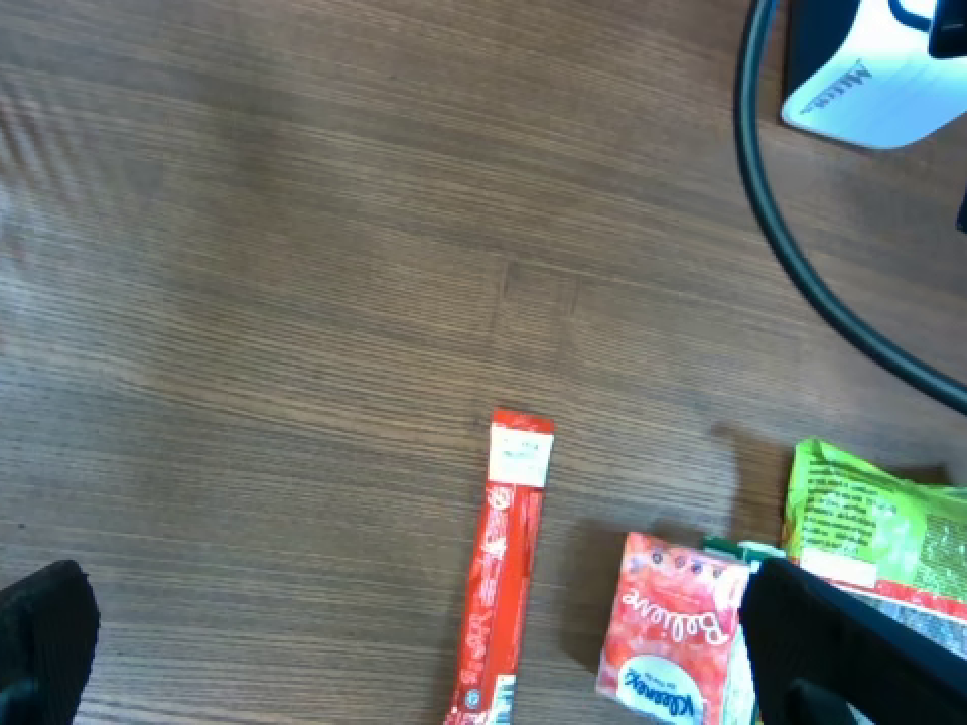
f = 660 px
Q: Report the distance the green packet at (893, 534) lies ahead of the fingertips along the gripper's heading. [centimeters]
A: 17.9 cm or so.
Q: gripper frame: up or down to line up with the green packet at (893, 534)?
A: Move the gripper down.
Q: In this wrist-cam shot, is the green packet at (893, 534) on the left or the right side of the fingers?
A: Confirmed: right.
